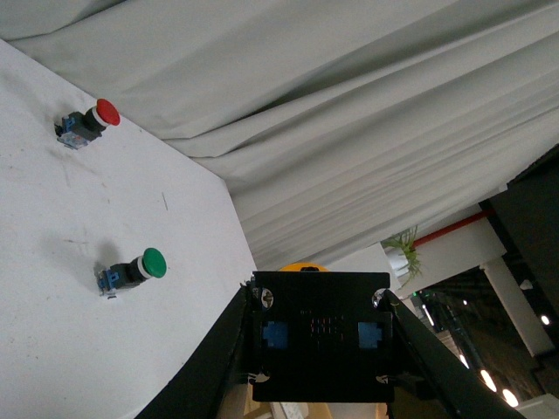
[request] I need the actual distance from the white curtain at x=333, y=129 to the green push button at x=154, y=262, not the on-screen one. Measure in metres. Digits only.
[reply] 0.596
